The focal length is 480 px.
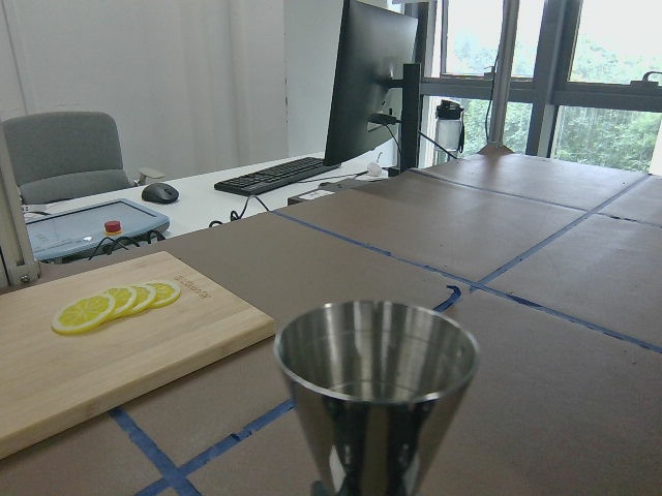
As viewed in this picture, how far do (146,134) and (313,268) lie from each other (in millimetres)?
2309

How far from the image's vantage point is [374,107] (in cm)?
113.5

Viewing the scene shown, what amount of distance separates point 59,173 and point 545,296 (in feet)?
6.48

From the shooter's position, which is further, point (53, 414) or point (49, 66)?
point (49, 66)

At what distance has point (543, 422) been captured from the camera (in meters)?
0.37

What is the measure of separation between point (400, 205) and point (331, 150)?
0.693 ft

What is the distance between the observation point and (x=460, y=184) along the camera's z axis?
1014 millimetres

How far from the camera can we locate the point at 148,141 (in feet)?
8.62

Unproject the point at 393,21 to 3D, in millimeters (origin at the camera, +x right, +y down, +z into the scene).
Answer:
(140, -519, 1085)

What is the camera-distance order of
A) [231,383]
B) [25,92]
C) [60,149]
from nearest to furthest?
1. [231,383]
2. [60,149]
3. [25,92]

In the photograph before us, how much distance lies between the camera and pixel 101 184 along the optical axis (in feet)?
6.61

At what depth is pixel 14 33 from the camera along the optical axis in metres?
2.06

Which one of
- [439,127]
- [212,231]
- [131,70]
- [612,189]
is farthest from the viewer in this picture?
[131,70]

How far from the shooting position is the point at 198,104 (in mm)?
2776

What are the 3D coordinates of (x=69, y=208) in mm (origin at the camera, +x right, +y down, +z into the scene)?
(-612, -100, 1123)

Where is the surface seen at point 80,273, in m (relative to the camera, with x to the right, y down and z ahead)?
(-0.294, 0.026, 0.562)

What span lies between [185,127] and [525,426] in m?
2.72

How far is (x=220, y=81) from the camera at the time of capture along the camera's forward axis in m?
2.61

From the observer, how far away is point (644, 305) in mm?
535

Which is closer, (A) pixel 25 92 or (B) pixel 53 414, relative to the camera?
(B) pixel 53 414

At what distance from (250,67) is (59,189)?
3.605 feet

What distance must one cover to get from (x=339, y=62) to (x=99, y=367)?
2.384 ft

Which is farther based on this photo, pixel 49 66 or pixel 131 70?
pixel 131 70
